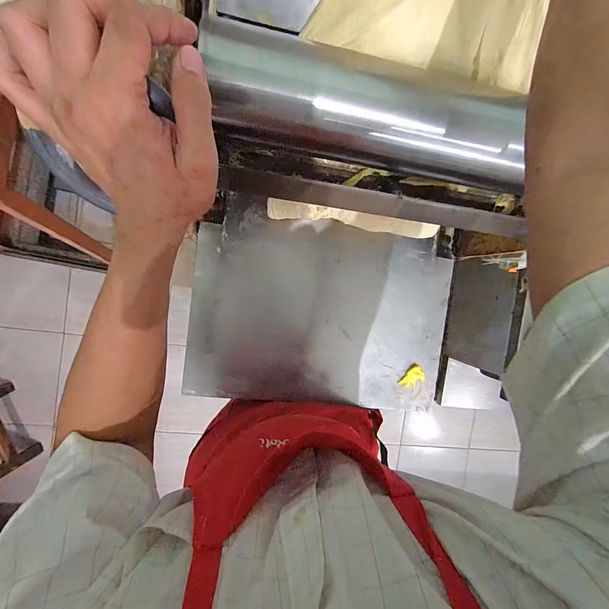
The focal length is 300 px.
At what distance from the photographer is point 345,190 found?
14.97 inches

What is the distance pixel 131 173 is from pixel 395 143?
0.34m

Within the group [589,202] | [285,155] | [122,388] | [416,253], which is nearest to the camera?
[589,202]

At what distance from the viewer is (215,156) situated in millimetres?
208

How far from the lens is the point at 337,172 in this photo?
445 millimetres

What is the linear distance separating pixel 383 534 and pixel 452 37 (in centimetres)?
49.8

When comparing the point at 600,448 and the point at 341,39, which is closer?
the point at 600,448

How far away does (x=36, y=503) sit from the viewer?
0.24 metres

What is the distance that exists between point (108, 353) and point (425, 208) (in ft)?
1.30

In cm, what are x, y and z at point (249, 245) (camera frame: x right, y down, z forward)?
(-11.7, -12.6, 64.3)

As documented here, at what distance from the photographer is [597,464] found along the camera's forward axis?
16.5 cm

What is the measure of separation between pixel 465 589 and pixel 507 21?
1.714 feet

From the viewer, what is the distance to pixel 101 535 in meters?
0.23

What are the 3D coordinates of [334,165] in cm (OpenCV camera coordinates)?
(4.4, -20.3, 44.1)

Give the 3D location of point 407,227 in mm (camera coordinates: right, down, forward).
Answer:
(192, -143, 564)

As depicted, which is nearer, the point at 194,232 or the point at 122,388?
the point at 122,388

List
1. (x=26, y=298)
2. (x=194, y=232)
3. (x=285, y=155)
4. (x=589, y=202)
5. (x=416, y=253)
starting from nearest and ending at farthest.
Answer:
1. (x=589, y=202)
2. (x=285, y=155)
3. (x=194, y=232)
4. (x=416, y=253)
5. (x=26, y=298)

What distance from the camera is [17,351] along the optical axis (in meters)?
1.32

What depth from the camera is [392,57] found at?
365mm

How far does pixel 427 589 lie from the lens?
6.62 inches

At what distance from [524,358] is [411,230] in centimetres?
38.5

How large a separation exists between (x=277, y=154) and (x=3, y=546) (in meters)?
0.48
